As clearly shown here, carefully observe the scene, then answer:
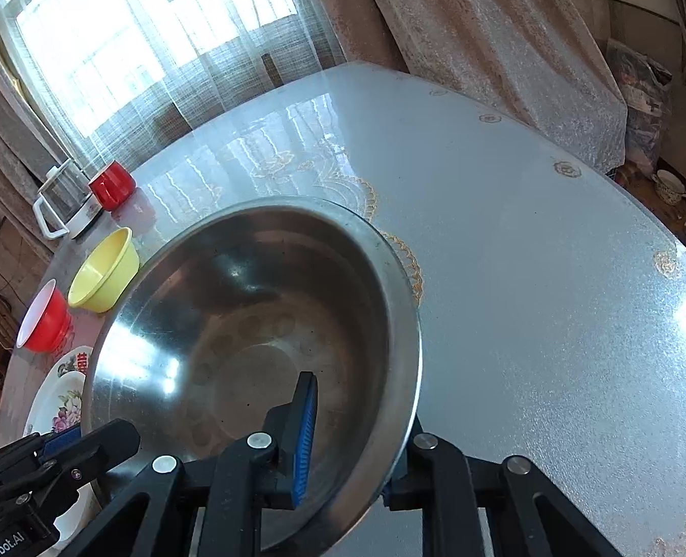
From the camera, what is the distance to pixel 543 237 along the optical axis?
0.180m

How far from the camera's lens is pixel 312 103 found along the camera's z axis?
0.486 metres

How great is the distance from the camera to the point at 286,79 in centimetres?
88.5

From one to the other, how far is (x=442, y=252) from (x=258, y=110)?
56.9 cm

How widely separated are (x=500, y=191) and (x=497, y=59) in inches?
28.20

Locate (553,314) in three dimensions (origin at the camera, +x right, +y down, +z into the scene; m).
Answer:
(0.118, 0.018, 0.146)

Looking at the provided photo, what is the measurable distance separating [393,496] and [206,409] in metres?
0.127

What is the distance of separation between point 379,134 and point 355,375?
291mm

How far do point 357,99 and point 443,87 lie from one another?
0.136 m

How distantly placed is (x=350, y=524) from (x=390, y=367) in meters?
0.046

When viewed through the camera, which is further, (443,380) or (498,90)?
(498,90)

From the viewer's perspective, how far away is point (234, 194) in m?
0.342

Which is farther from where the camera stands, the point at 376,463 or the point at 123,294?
the point at 123,294

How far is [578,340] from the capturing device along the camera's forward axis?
131 mm

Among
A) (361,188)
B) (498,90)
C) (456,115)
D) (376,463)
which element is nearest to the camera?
(376,463)

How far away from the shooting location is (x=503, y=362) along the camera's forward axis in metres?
0.141

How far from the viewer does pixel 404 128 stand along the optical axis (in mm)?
326

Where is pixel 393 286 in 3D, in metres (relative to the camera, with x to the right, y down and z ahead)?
(0.017, 0.003, 0.102)

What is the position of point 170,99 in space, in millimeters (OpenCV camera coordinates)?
(-587, -629, 823)

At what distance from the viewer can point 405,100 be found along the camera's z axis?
0.387 m

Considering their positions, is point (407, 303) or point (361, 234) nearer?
point (407, 303)

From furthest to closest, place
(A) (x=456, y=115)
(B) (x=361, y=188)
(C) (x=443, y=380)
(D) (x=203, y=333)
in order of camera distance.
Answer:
1. (A) (x=456, y=115)
2. (B) (x=361, y=188)
3. (D) (x=203, y=333)
4. (C) (x=443, y=380)

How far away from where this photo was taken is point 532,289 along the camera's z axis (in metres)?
0.160
